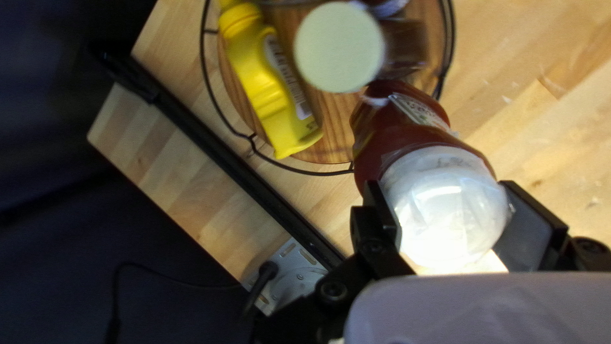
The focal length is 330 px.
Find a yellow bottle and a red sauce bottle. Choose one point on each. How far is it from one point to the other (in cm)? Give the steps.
Yellow bottle: at (271, 83), depth ~ 28.3 cm
Red sauce bottle: at (407, 127), depth ~ 16.5 cm
Difference across the image ~ 9.6 cm
Depth difference = 28.3 - 16.5 = 11.8 cm
Straight-line distance = sqrt(difference across the image**2 + depth difference**2) = sqrt(9.6**2 + 11.8**2) = 15.2 cm
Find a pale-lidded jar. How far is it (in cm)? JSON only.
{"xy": [339, 47], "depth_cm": 13.8}
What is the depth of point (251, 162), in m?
0.421
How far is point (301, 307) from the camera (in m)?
0.099
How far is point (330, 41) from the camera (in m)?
0.138
